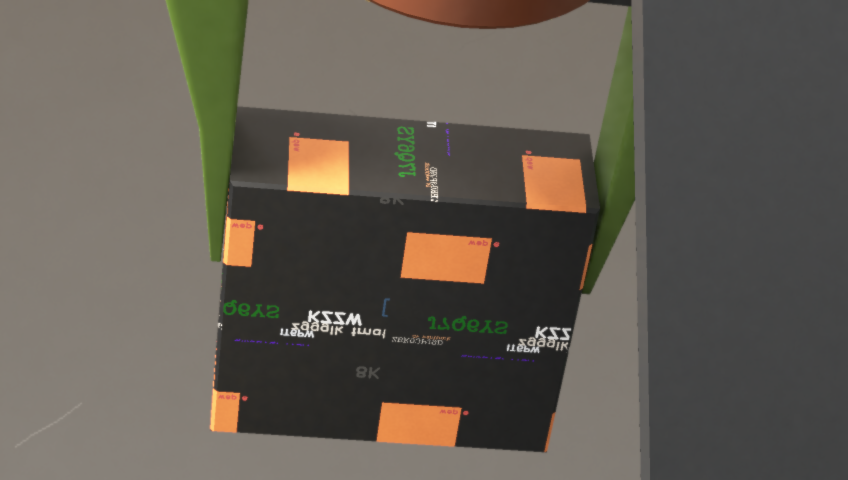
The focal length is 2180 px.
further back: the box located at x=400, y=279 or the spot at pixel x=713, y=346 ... box located at x=400, y=279
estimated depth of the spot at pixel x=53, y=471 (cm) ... 76.8
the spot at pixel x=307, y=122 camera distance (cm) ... 48.0
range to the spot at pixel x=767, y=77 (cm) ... 30.9
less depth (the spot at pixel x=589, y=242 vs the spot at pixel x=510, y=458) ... spot at pixel x=589, y=242
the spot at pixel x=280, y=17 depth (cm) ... 96.9
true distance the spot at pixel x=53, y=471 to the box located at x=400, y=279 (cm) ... 32.3
